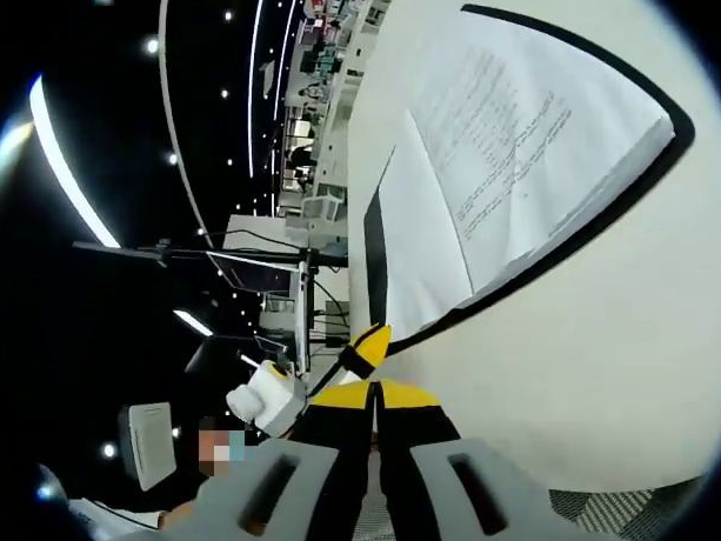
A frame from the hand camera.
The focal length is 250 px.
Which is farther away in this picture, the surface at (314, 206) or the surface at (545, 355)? surface at (314, 206)
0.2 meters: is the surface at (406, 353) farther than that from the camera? yes
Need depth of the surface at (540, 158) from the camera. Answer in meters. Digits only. 0.110
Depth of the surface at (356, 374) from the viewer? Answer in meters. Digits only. 0.249
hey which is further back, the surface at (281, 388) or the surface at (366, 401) surface at (281, 388)
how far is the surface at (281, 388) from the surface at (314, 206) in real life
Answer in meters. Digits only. 3.299
